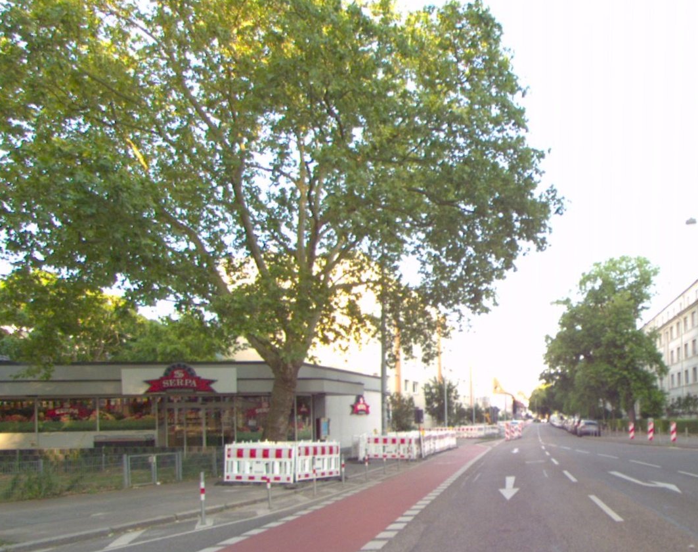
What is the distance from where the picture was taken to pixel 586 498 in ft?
35.0

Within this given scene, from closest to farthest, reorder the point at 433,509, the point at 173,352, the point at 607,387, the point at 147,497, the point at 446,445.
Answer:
1. the point at 433,509
2. the point at 147,497
3. the point at 446,445
4. the point at 173,352
5. the point at 607,387

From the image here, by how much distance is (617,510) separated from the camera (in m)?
8.94

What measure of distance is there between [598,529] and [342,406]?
80.9ft

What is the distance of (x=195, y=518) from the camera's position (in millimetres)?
11604

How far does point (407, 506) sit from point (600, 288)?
50567mm

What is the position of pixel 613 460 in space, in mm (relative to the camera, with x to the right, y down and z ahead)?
(9395, 6292, 19226)

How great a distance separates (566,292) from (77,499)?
1820 inches

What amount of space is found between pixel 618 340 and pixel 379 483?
131 ft

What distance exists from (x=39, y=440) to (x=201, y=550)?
2193 centimetres

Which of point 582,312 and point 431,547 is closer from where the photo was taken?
point 431,547

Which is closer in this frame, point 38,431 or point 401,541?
point 401,541

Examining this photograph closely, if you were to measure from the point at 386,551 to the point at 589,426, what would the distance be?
4522 centimetres

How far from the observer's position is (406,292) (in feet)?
85.3

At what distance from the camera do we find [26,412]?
94.5 feet

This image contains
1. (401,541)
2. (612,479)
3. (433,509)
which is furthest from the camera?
(612,479)

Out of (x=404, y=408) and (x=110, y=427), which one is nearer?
(x=110, y=427)

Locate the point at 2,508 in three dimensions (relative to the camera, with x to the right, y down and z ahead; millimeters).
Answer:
(-7057, 4975, 14041)

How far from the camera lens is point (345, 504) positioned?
1266 cm

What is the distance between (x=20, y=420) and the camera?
1104 inches

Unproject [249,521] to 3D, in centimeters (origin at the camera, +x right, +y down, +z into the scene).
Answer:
(-183, 451, 1123)

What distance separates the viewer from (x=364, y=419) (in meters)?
34.4

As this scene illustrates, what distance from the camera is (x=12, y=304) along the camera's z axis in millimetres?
21406
